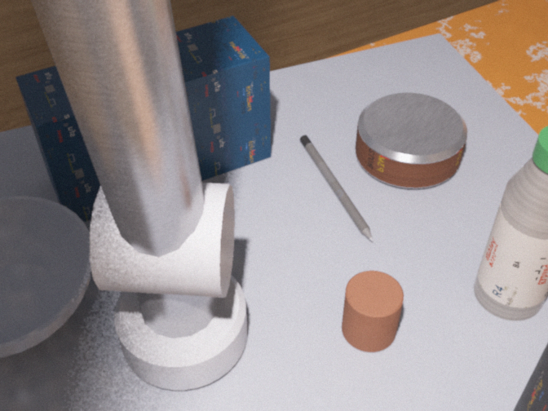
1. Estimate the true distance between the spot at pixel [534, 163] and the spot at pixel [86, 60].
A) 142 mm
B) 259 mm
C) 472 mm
B
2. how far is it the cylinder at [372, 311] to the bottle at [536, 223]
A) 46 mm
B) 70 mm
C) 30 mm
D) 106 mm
D
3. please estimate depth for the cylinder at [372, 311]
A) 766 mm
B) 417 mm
B
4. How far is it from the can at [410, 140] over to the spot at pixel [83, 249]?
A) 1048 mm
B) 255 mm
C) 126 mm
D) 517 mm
B
